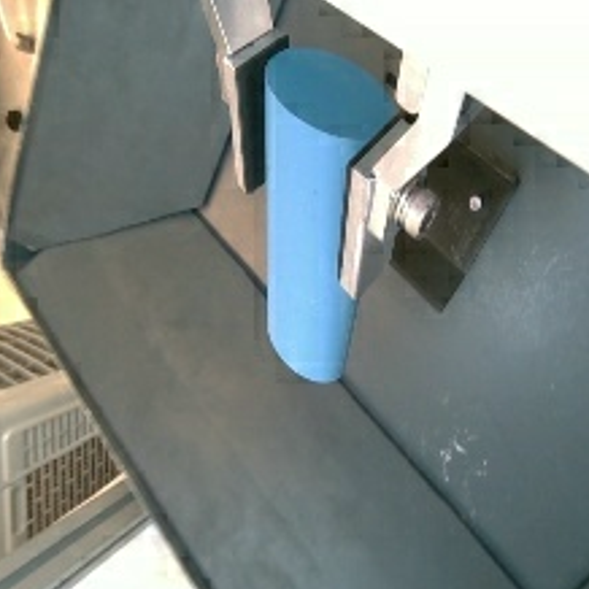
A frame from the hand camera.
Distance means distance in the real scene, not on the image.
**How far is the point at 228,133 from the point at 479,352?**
13.2 inches

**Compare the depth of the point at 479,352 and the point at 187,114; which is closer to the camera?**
the point at 479,352

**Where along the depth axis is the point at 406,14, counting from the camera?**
2.9 inches

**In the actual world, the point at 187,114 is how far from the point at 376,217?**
17.0 inches

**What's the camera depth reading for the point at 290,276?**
5.8 inches

